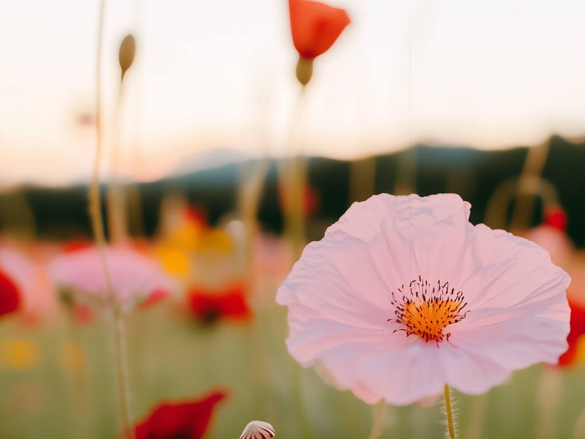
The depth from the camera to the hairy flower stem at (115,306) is 32.9 centimeters.
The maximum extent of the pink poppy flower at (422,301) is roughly 7.8 centimeters.
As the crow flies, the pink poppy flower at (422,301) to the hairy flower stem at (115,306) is 11.9 centimeters.
